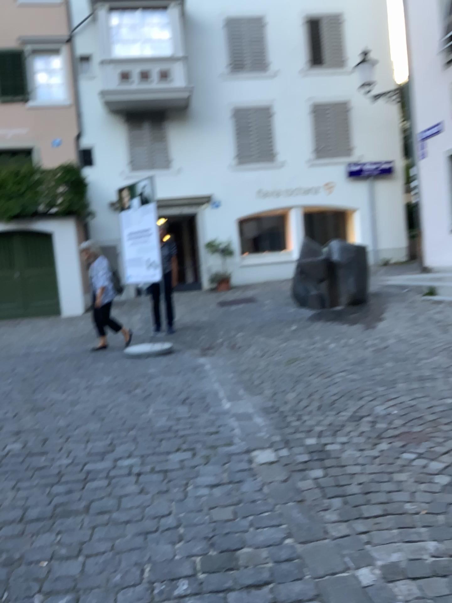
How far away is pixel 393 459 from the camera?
2740 millimetres

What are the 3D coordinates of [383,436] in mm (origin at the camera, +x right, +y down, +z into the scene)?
(960, 851, 3057)

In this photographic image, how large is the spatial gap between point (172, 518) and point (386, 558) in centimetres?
97

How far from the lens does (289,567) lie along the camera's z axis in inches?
76.9

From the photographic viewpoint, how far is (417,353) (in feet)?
15.7

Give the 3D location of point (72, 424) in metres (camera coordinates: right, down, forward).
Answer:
(-1.12, 0.95, 3.74)

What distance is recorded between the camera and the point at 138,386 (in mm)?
4586

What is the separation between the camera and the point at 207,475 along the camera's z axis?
278 cm

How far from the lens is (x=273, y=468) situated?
2.79 metres

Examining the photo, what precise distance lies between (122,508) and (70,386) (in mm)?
2443

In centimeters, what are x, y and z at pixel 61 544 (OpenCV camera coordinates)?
(-73, 110, 224)

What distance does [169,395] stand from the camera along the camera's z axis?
168 inches

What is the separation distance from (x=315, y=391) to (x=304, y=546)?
2059 millimetres

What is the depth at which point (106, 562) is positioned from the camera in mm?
2078

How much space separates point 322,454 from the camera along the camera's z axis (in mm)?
2900

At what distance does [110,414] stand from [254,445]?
1.30 meters
